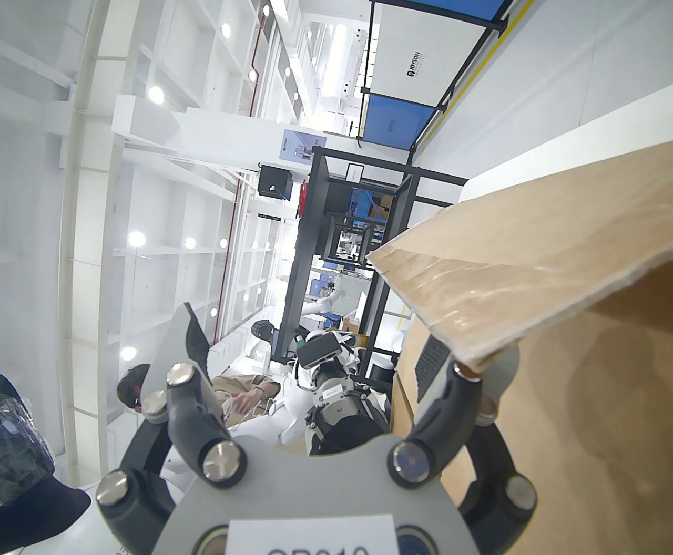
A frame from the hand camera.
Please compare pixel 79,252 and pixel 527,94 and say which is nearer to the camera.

pixel 527,94

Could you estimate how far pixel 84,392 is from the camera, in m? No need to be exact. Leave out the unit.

3.2

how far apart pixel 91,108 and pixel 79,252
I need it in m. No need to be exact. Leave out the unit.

1.8

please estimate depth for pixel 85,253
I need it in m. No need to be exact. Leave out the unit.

3.1

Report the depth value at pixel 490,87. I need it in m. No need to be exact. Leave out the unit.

2.0

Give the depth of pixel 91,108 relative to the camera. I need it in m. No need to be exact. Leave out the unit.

2.8

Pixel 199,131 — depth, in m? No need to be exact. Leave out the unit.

3.5

